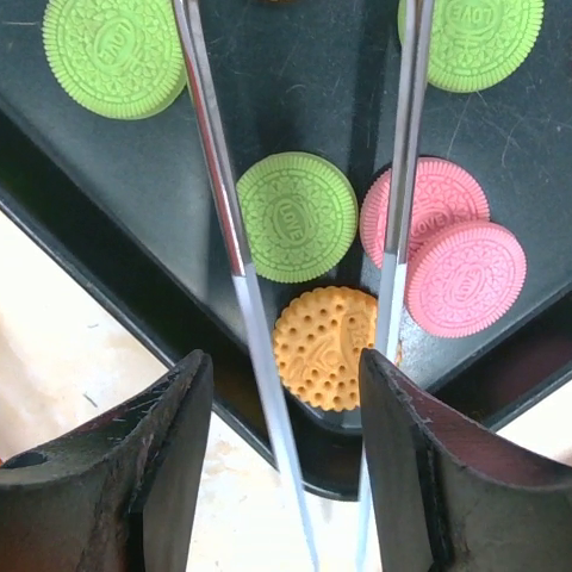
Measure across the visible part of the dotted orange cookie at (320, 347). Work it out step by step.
True span ≈ 4.7 cm
Opposite edges: (307, 404), (335, 286)
Apparent span = √((335 - 307)² + (404 - 286)²) = 121 px
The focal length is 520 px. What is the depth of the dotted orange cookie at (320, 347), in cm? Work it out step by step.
Distance = focal length × true span / apparent span = 520 × 4.7 / 121 = 20.2 cm
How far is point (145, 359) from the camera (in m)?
0.20
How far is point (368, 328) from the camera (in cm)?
18.6
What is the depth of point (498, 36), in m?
0.16
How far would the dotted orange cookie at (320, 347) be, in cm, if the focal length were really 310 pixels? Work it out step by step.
Distance = focal length × true span / apparent span = 310 × 4.7 / 121 = 12.0 cm
